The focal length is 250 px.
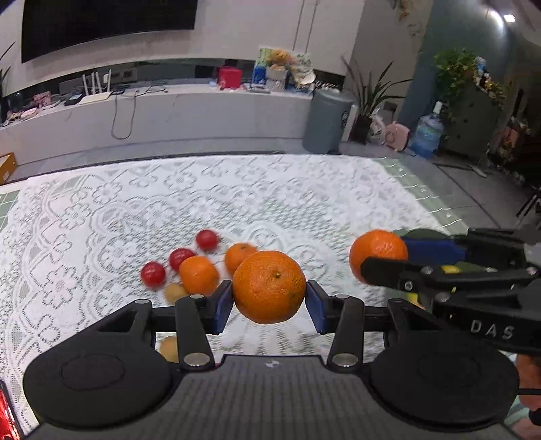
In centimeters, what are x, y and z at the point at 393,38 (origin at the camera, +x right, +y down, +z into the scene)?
(102.9, -159.8, 151.4)

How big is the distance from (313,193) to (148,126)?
1.27 meters

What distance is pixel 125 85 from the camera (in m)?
1.24

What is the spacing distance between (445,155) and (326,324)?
315.0 cm

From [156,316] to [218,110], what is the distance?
1521 mm

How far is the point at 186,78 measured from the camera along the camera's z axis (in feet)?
4.74

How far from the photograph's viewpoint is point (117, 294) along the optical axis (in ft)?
0.83

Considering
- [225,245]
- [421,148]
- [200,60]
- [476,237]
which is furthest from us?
[421,148]

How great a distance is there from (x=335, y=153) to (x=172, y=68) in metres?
1.25

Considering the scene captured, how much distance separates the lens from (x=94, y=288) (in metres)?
0.25

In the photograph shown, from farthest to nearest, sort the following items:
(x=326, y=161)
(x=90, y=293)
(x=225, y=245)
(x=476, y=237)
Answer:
(x=326, y=161) > (x=225, y=245) > (x=90, y=293) > (x=476, y=237)

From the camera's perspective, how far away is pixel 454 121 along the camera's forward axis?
1.97 m

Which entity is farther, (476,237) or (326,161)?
(326,161)

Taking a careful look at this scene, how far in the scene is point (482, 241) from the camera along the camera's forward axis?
0.422 ft

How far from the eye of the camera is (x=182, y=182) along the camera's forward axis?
17.09 inches

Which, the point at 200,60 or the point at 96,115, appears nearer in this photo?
the point at 96,115

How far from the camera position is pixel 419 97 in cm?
199.7

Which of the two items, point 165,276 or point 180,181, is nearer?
point 165,276

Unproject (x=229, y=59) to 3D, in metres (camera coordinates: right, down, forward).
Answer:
(-0.284, -1.113, 1.405)

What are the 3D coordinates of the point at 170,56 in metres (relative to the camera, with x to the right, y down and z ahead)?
(-0.646, -1.082, 1.248)

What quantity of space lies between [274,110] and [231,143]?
0.35 m

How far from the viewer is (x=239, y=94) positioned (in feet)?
4.48

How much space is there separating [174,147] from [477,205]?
237.0 cm
